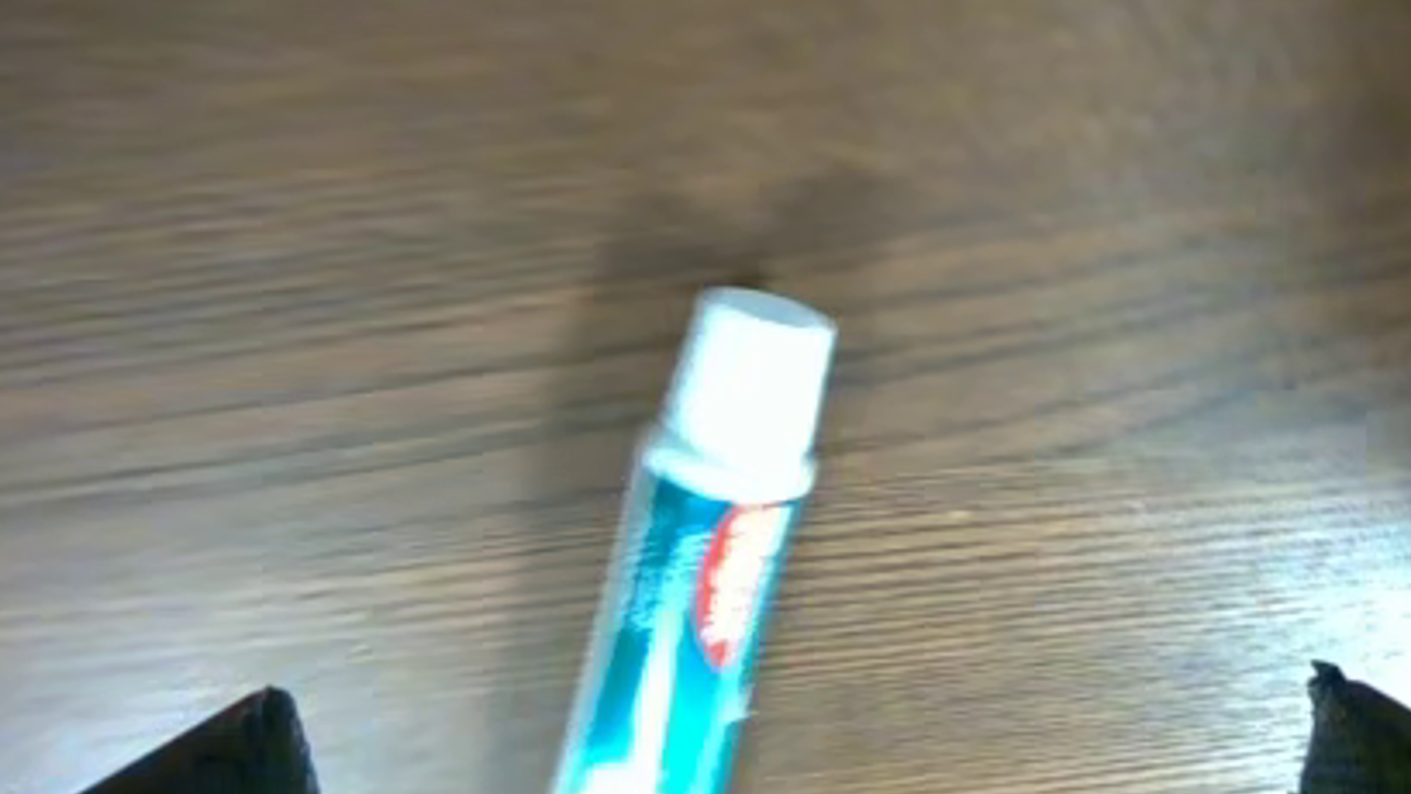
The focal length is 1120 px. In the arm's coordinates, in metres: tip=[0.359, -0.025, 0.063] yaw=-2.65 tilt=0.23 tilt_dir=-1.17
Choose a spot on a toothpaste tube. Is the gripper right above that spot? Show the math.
Toothpaste tube: pixel (726, 467)
Where the gripper would land: (800, 496)
Offset right in the picture ≈ -0.009 m
Offset up in the picture ≈ 0.006 m
Picture right, in the arm's axes = (cos(yaw), sin(yaw)) = (cos(-2.65), sin(-2.65)) = (-0.882, -0.472)
Picture up, in the arm's axes = (-sin(yaw), cos(yaw)) = (0.472, -0.882)
Move = offset right × picture right + offset up × picture up = -0.009 × (-0.882, -0.472) + 0.006 × (0.472, -0.882) = (0.011, -0.001) m
New position = tip + move = (0.359, -0.025) + (0.011, -0.001) = (0.370, -0.026) m
Length of the move = √(0.011² + (-0.001)²) = 0.011 m
Lined up (within 0.02 m)? 0.011 < 0.02, so yes
